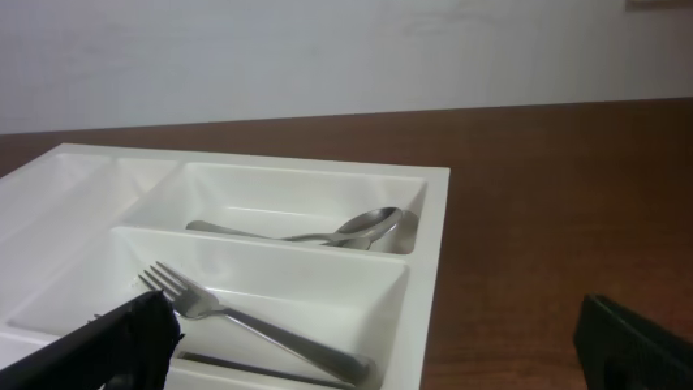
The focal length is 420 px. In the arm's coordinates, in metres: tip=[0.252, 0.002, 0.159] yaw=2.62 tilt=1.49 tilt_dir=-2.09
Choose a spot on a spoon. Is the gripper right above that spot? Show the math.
Spoon: pixel (370, 225)
Spot straight below the gripper: below the picture
Offset right in the picture ≈ -0.012 m
Offset up in the picture ≈ 0.225 m
Picture right, in the arm's axes = (cos(yaw), sin(yaw)) = (cos(2.62), sin(2.62)) = (-0.867, 0.498)
Picture up, in the arm's axes = (-sin(yaw), cos(yaw)) = (-0.498, -0.867)
Move = offset right * picture right + offset up * picture up = -0.012 * (-0.867, 0.498) + 0.225 * (-0.498, -0.867) = (-0.102, -0.201) m
Goal = tip + move = (0.252, 0.002) + (-0.102, -0.201) = (0.150, -0.199) m
Length of the move = sqrt((-0.102)^2 + (-0.201)^2) = 0.225 m
Lined up (within 0.02 m)? 0.225 >= 0.02, so no
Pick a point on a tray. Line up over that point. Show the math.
Tray: pixel (84, 217)
Spot straight below the gripper: below the picture
Offset right in the picture ≈ -0.284 m
Offset up in the picture ≈ 0.252 m
Picture right, in the arm's axes = (cos(yaw), sin(yaw)) = (cos(2.62), sin(2.62)) = (-0.867, 0.498)
Picture up, in the arm's axes = (-sin(yaw), cos(yaw)) = (-0.498, -0.867)
Move = offset right * picture right + offset up * picture up = -0.284 * (-0.867, 0.498) + 0.252 * (-0.498, -0.867) = (0.121, -0.360) m
Goal = tip + move = (0.252, 0.002) + (0.121, -0.360) = (0.373, -0.358) m
Length of the move = sqrt(0.121^2 + (-0.360)^2) = 0.380 m
Lined up before the move (within 0.02 m)? 0.380 >= 0.02, so no
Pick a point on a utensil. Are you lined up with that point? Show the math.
Utensil: pixel (197, 304)
Spot straight below the gripper: below the picture
Offset right in the picture ≈ -0.144 m
Offset up in the picture ≈ 0.157 m
Picture right, in the arm's axes = (cos(yaw), sin(yaw)) = (cos(2.62), sin(2.62)) = (-0.867, 0.498)
Picture up, in the arm's axes = (-sin(yaw), cos(yaw)) = (-0.498, -0.867)
Move = offset right * picture right + offset up * picture up = -0.144 * (-0.867, 0.498) + 0.157 * (-0.498, -0.867) = (0.047, -0.208) m
Goal = tip + move = (0.252, 0.002) + (0.047, -0.208) = (0.299, -0.206) m
Length of the move = sqrt(0.047^2 + (-0.208)^2) = 0.213 m
Lined up (within 0.02 m)? 0.213 >= 0.02, so no
